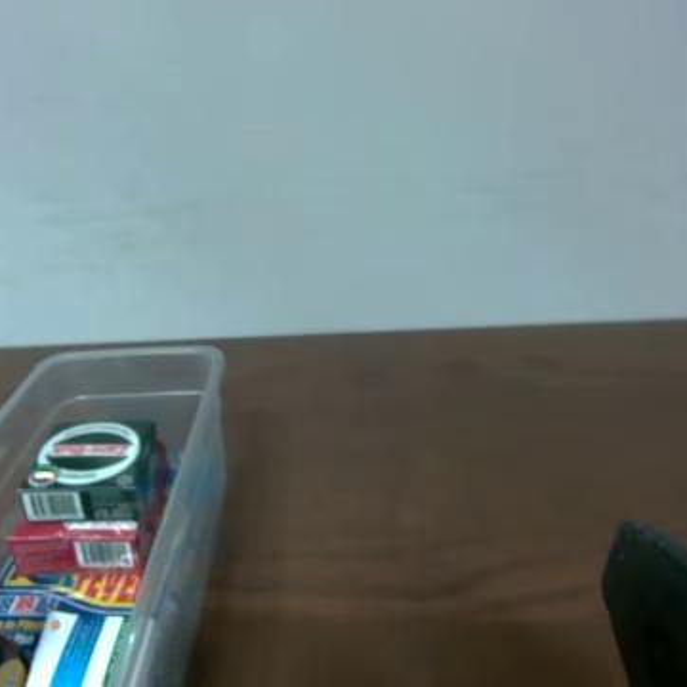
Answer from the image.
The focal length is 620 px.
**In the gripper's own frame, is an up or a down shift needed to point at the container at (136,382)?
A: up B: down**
B

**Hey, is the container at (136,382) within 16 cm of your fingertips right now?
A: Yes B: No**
B

